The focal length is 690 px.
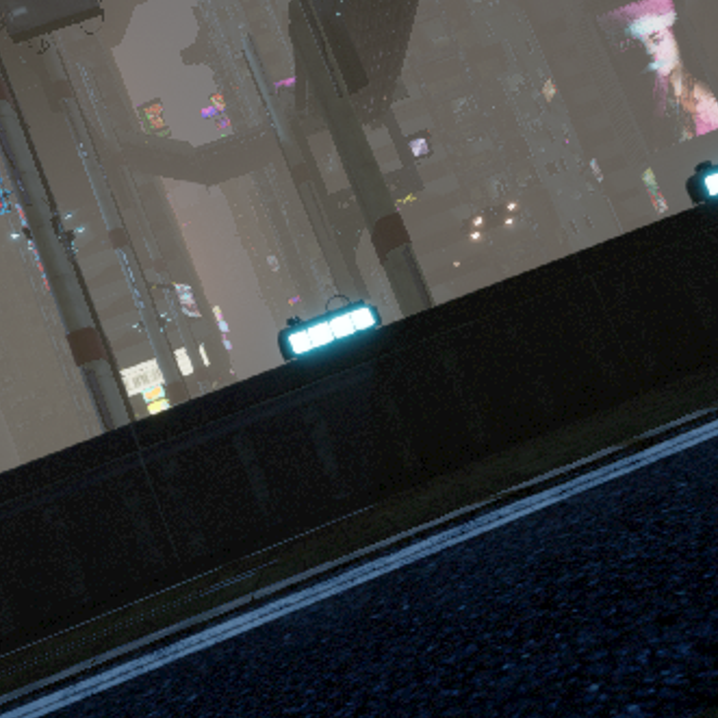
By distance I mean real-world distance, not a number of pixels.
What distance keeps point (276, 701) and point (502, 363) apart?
21.4 ft

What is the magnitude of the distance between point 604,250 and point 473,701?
26.4 feet

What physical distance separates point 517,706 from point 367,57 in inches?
1259

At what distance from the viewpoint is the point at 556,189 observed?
67044 mm

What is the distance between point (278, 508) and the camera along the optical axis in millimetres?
8210

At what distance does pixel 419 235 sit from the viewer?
205 ft

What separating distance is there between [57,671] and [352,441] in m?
4.13

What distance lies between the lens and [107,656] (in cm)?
491

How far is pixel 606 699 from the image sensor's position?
5.62 ft

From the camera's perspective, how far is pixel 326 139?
60641mm

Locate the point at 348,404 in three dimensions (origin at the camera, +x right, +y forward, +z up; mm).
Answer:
(-137, 8443, -570)

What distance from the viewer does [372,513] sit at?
7533 millimetres

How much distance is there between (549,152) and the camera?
222ft

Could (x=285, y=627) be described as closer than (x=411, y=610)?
No

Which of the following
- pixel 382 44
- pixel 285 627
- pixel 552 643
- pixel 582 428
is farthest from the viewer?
pixel 382 44

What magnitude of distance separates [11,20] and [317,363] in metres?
22.6

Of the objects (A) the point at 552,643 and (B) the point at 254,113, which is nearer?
(A) the point at 552,643

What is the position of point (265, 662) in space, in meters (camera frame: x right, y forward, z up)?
(-0.44, 3.23, -1.45)

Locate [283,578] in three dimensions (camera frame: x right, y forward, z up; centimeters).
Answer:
(-61, 549, -177)

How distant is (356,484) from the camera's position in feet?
27.3

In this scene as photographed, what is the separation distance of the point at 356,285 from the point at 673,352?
31.1 metres

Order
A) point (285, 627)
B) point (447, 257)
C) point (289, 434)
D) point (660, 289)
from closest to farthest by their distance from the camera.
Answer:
point (285, 627) < point (289, 434) < point (660, 289) < point (447, 257)

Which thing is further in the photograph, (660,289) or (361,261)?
(361,261)
